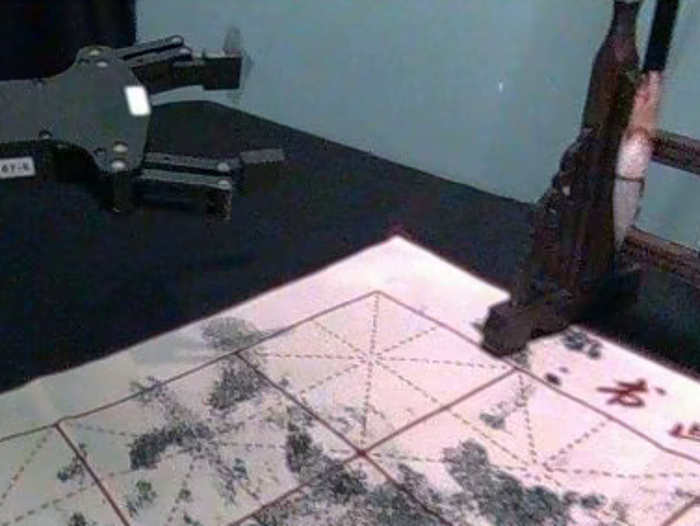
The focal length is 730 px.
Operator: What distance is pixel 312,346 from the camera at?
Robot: It's about 14.8 inches away.
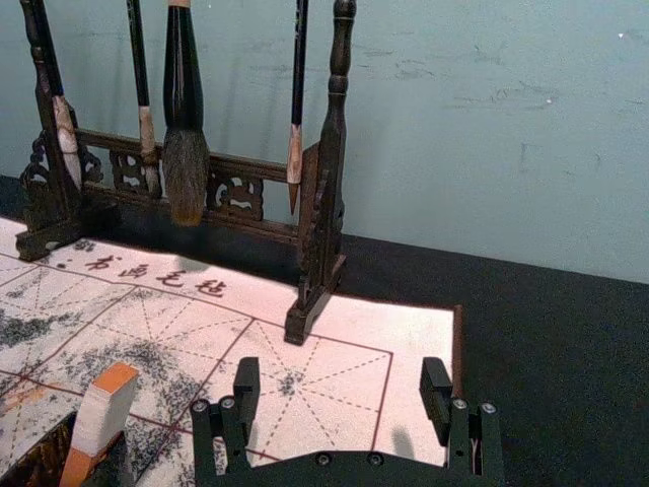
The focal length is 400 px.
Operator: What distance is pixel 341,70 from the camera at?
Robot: It's about 9.3 inches away.
